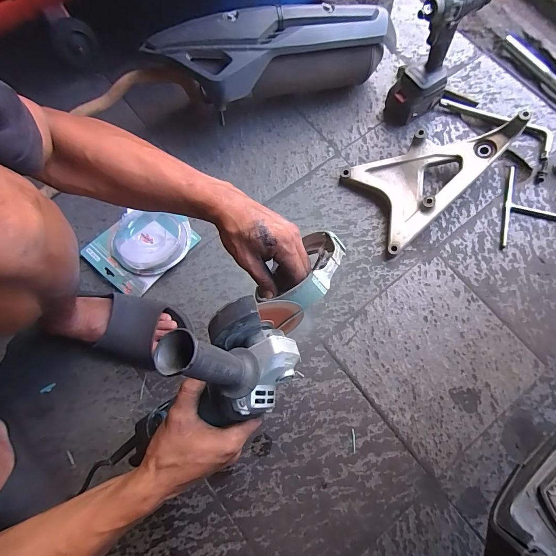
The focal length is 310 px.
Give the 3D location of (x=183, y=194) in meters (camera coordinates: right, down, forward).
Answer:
(-0.105, -0.092, 0.364)

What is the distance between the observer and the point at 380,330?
23.02 inches

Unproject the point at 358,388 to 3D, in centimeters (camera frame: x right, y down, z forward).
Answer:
(14.7, 20.3, 55.4)

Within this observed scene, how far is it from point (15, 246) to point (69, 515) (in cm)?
25.7

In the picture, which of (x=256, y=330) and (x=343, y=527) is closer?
(x=256, y=330)

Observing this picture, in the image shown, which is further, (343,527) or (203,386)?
(343,527)

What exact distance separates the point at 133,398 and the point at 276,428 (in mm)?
262

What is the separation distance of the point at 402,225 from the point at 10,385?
2.566 ft

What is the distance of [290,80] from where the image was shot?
0.679 meters

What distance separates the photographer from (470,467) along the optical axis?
50.3 centimetres

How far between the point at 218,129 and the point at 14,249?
0.586 m

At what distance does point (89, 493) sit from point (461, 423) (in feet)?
1.824

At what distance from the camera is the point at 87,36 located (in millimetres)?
763

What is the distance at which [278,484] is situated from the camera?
0.509m

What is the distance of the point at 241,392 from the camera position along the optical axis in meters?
0.292

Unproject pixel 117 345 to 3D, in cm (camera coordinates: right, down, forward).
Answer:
(-27.5, 11.9, 54.9)

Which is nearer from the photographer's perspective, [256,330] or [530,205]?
[256,330]

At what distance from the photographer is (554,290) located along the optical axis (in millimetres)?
592

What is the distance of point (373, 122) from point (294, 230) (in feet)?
1.714

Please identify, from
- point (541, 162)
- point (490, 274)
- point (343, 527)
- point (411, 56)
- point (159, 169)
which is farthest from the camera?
point (411, 56)

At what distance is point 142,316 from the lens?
574mm

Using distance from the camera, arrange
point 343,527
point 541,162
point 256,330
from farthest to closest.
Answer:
point 541,162 → point 343,527 → point 256,330

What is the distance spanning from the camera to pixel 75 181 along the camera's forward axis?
0.379m
